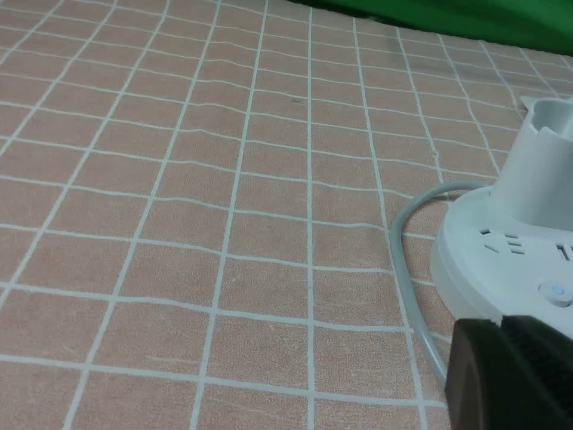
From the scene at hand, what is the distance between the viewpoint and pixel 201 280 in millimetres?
293

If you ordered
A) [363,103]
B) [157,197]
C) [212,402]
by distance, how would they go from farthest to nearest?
[363,103] → [157,197] → [212,402]

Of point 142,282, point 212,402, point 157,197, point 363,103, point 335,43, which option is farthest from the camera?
point 335,43

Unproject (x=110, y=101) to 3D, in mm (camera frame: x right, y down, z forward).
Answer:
(-138, -89, 428)

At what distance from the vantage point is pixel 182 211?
337mm

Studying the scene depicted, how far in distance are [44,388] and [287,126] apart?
270mm

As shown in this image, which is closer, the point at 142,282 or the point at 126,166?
the point at 142,282

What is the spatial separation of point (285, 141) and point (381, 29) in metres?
0.28

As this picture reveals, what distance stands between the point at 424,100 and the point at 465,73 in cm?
9.3

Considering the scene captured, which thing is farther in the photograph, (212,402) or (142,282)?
(142,282)

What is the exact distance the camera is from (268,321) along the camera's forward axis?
10.92 inches

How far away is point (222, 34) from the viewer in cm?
55.7

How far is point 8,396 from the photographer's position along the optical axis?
0.757 ft

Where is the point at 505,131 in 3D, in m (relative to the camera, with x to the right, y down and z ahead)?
(0.193, -0.074, 0.475)

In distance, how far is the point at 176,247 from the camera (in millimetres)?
312

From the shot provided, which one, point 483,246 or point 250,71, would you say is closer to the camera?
point 483,246

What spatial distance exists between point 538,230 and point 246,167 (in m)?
0.19

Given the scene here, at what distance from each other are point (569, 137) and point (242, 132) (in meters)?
0.23

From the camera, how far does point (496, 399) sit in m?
0.09

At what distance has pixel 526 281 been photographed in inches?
10.77

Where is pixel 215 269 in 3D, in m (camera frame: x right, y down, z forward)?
(-0.040, 0.030, 0.302)

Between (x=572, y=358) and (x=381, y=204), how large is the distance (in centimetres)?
27.5

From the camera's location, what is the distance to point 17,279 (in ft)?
0.92
